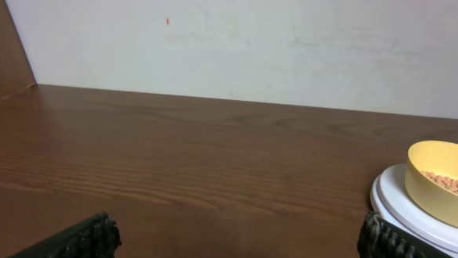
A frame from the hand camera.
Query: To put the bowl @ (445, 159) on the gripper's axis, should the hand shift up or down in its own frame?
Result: down
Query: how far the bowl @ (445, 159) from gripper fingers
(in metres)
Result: 0.348 m
